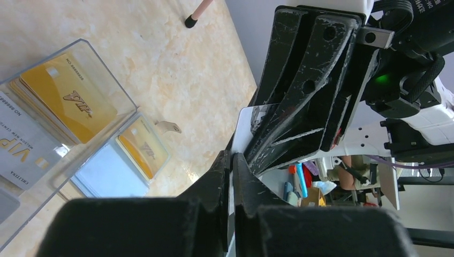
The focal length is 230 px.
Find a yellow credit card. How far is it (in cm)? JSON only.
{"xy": [57, 81], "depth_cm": 23.2}
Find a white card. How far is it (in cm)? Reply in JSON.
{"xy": [29, 146], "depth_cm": 22.8}
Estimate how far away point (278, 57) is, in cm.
16.3
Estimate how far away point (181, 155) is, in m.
0.432
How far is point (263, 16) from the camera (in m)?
0.701
